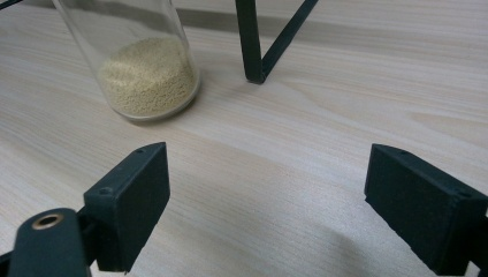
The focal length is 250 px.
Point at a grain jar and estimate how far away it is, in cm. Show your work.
Position in the image: (143, 69)
Endpoints: (92, 69), (178, 22)
Apparent size = √((178 - 92)² + (69 - 22)²) = 98 px
Real size ≈ 4.3 cm
Depth = focal length × real size / apparent size = 250 × 4.3 / 98 = 11.0 cm
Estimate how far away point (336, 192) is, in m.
0.093
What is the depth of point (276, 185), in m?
0.098
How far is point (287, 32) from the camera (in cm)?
17.5
